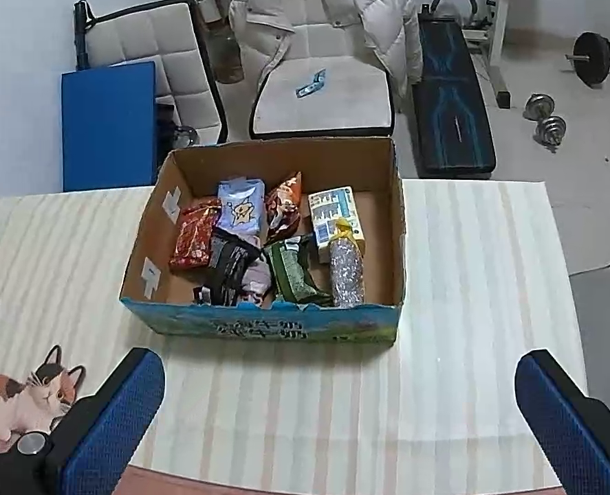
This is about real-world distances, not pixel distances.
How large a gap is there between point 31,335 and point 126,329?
20.0 cm

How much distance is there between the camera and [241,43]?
137.0cm

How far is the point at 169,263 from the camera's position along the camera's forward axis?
0.600m

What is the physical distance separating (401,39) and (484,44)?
3.082 ft

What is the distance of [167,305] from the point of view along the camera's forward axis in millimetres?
467

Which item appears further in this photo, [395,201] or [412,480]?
[395,201]

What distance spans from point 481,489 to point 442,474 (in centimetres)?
5.2

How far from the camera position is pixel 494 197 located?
61.8 centimetres

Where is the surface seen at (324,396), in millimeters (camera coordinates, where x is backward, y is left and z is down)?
(-497, -22, 183)

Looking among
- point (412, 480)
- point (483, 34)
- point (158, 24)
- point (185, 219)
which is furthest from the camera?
point (483, 34)

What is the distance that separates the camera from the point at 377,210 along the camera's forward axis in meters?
0.620

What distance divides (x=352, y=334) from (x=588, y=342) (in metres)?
0.599

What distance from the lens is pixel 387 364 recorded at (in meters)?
0.508

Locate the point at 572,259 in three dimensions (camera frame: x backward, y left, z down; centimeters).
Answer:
(-127.9, -93.7, 4.9)

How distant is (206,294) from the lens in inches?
21.58

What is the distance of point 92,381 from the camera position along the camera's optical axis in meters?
0.545

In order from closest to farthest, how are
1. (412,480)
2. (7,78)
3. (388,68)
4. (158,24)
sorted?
(412,480)
(7,78)
(158,24)
(388,68)

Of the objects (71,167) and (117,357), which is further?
(71,167)

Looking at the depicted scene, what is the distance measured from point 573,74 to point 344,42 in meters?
1.434

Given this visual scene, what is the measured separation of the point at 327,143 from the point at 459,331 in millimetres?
311

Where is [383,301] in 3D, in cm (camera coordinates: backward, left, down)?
(-54.4, -10.1, 7.1)

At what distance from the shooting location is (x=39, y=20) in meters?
0.872

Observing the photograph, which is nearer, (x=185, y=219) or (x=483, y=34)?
(x=185, y=219)
